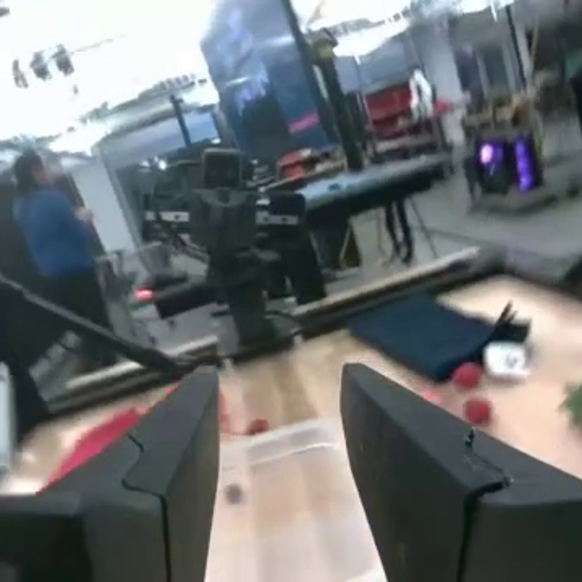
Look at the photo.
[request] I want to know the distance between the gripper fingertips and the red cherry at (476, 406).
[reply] 39.6 cm.
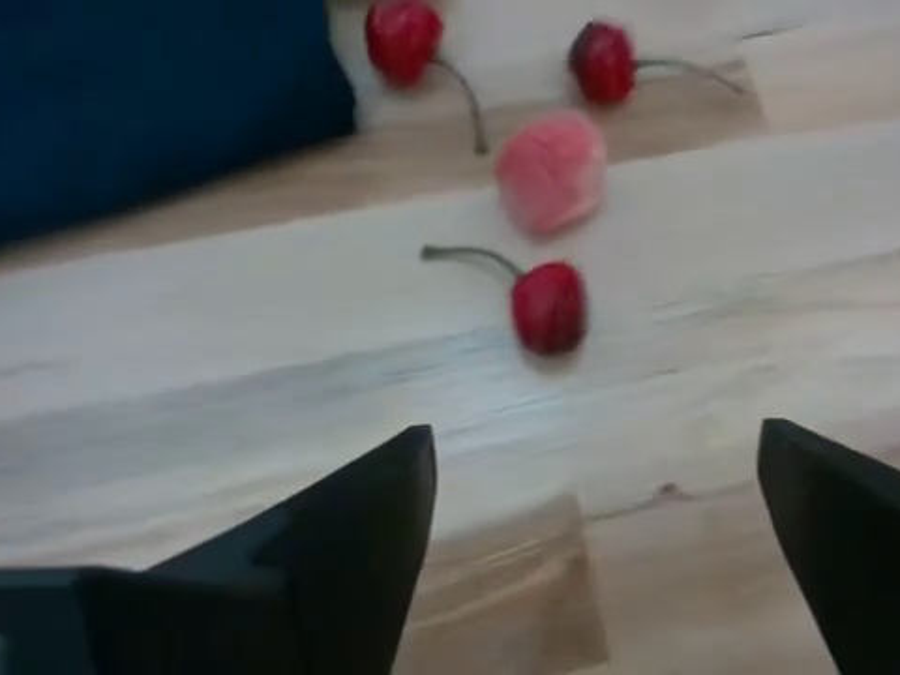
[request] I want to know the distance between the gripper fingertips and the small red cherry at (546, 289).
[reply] 5.4 cm.
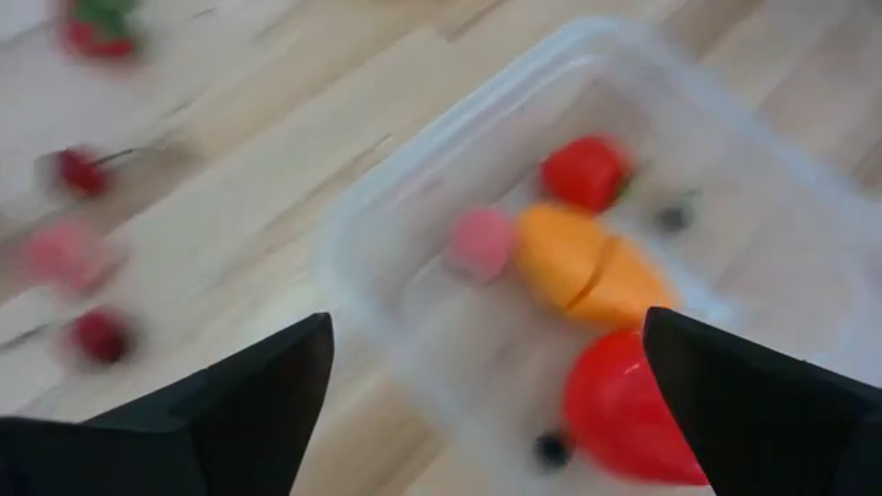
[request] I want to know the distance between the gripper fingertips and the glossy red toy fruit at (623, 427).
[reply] 7.9 cm.
